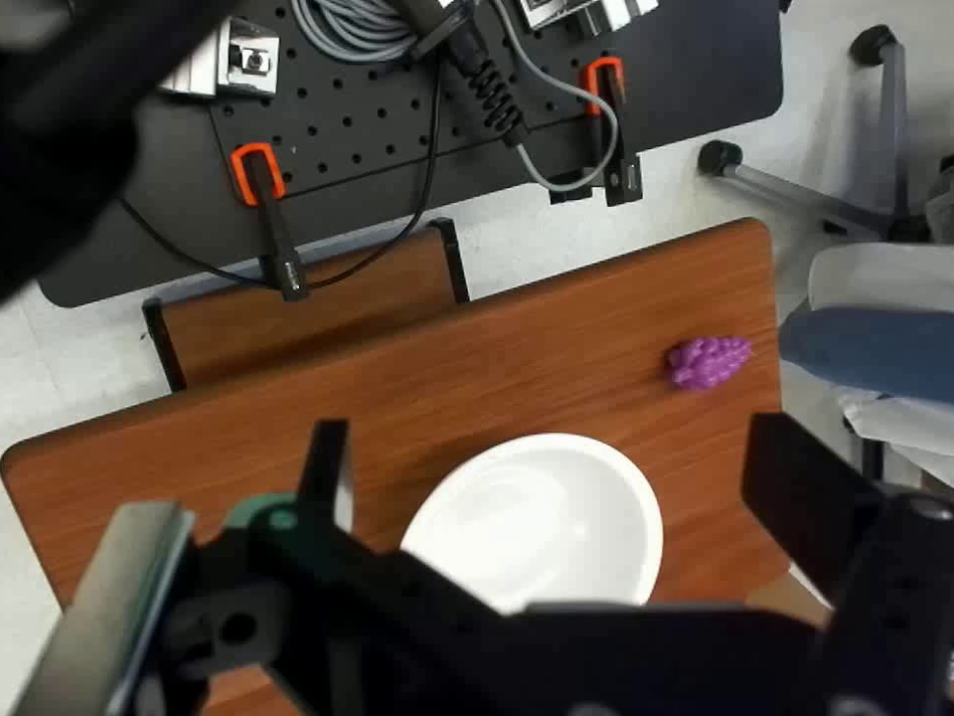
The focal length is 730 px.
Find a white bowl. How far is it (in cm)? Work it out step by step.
Position in the image: (538, 525)
Edge pixels: (406, 531), (660, 514)
Apparent size = √((660 - 406)² + (531 - 514)²) = 255 px
True size ≈ 19.4 cm
Distance from the camera = focal length × true size / apparent size = 730 × 19.4 / 255 = 55.5 cm
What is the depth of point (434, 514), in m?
0.524
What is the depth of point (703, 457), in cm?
62.8
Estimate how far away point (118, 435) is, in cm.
49.8
